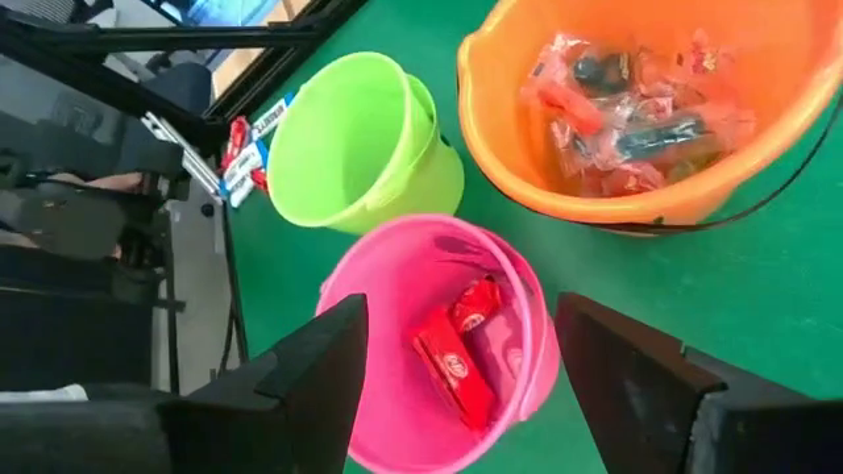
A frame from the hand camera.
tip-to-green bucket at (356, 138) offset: Left by 8.1 cm, then up by 0.2 cm, then forward by 31.6 cm
